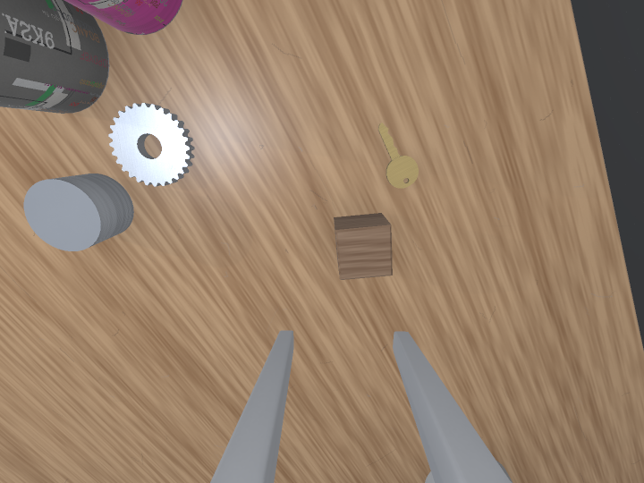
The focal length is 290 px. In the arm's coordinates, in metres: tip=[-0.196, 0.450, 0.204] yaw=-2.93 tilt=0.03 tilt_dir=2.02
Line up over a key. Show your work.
Key: at (398, 163)
Going straight down, the gripper lands at: (332, 234)
Gap right in the image ~ 0.047 m
Gap up in the image ~ 0.055 m
Image right, in the arm's axes = (cos(yaw), sin(yaw)) = (cos(-2.93), sin(-2.93)) = (-0.978, -0.210)
Image up, in the arm's axes = (-sin(yaw), cos(yaw)) = (0.210, -0.978)
Move = gap right * image right + gap up * image up = 0.047 * (-0.978, -0.210) + 0.055 * (0.210, -0.978) = (-0.034, -0.064) m
New position = tip + move = (-0.196, 0.450) + (-0.034, -0.064) = (-0.230, 0.386) m
Length of the move = sqrt((-0.034)**2 + (-0.064)**2) = 0.072 m
Lined up already (within 0.02 m)? 0.072 >= 0.02, so no
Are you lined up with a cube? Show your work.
Cube: at (363, 246)
Going straight down, the gripper lands at: (332, 234)
Gap right in the image ~ 0.020 m
Gap up in the image ~ 0.004 m
Image right, in the arm's axes = (cos(yaw), sin(yaw)) = (cos(-2.93), sin(-2.93)) = (-0.978, -0.210)
Image up, in the arm's axes = (-sin(yaw), cos(yaw)) = (0.210, -0.978)
Move = gap right * image right + gap up * image up = 0.020 * (-0.978, -0.210) + 0.004 * (0.210, -0.978) = (-0.019, -0.008) m
New position = tip + move = (-0.196, 0.450) + (-0.019, -0.008) = (-0.215, 0.442) m
Length of the move = sqrt((-0.019)**2 + (-0.008)**2) = 0.021 m
Lined up (within 0.02 m)? 0.021 >= 0.02, so no
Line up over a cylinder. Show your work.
Cylinder: at (78, 210)
Going straight down, the gripper lands at: (332, 234)
Gap right in the image ~ -0.164 m
Gap up in the image ~ 0.027 m
Image right, in the arm's axes = (cos(yaw), sin(yaw)) = (cos(-2.93), sin(-2.93)) = (-0.978, -0.210)
Image up, in the arm's axes = (-sin(yaw), cos(yaw)) = (0.210, -0.978)
Move = gap right * image right + gap up * image up = -0.164 * (-0.978, -0.210) + 0.027 * (0.210, -0.978) = (0.166, 0.008) m
New position = tip + move = (-0.196, 0.450) + (0.166, 0.008) = (-0.030, 0.458) m
Length of the move = sqrt(0.166**2 + 0.008**2) = 0.166 m
Lined up already (within 0.02 m)? 0.166 >= 0.02, so no
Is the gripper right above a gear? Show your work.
Gear: at (135, 151)
Going straight down, the gripper lands at: (332, 234)
Gap right in the image ~ -0.136 m
Gap up in the image ~ 0.062 m
Image right, in the arm's axes = (cos(yaw), sin(yaw)) = (cos(-2.93), sin(-2.93)) = (-0.978, -0.210)
Image up, in the arm's axes = (-sin(yaw), cos(yaw)) = (0.210, -0.978)
Move = gap right * image right + gap up * image up = -0.136 * (-0.978, -0.210) + 0.062 * (0.210, -0.978) = (0.146, -0.032) m
New position = tip + move = (-0.196, 0.450) + (0.146, -0.032) = (-0.050, 0.418) m
Length of the move = sqrt(0.146**2 + (-0.032)**2) = 0.149 m
Lined up (within 0.02 m)? 0.149 >= 0.02, so no
